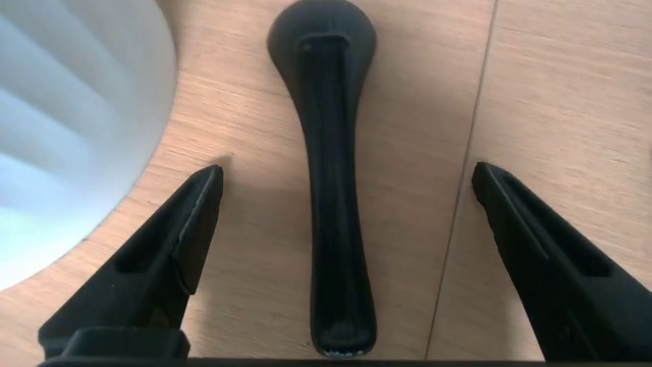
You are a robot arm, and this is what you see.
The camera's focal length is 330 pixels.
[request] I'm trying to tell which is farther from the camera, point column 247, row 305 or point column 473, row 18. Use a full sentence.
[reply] Of the two, point column 247, row 305 and point column 473, row 18, the farther is point column 473, row 18.
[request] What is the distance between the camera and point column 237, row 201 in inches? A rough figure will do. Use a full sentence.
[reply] The z-distance from the camera to point column 237, row 201 is 6 inches.
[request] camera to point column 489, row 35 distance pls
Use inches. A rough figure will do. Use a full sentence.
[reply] Measured from the camera, point column 489, row 35 is 6 inches away.
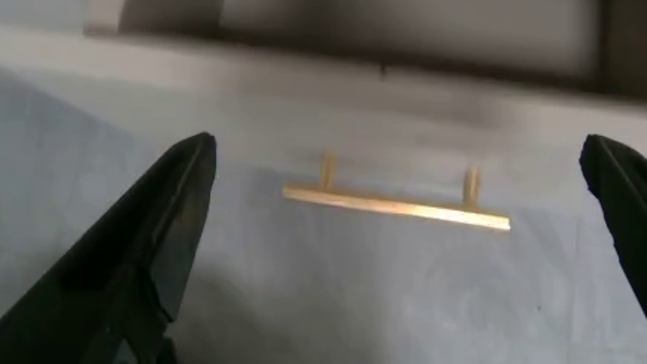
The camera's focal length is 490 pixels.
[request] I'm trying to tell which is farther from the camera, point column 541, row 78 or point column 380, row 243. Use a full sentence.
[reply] Of the two, point column 541, row 78 and point column 380, row 243, the farther is point column 380, row 243.
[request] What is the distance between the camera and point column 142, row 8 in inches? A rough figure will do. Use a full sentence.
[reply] The z-distance from the camera to point column 142, row 8 is 12 inches.
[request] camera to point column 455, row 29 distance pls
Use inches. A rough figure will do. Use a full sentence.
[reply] Measured from the camera, point column 455, row 29 is 16 inches away.
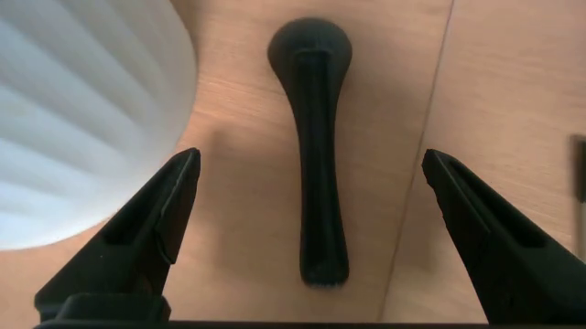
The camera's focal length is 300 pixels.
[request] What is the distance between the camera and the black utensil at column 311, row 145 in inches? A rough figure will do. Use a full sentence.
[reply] The z-distance from the camera to the black utensil at column 311, row 145 is 6 inches.
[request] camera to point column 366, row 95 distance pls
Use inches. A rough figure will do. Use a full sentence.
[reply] Measured from the camera, point column 366, row 95 is 7 inches away.
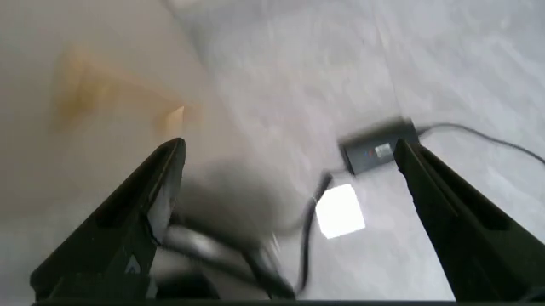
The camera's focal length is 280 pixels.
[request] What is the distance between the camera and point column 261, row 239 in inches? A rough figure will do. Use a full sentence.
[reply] The z-distance from the camera to point column 261, row 239 is 32 inches.
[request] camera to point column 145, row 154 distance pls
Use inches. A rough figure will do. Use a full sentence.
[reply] Measured from the camera, point column 145, row 154 is 31 inches away.
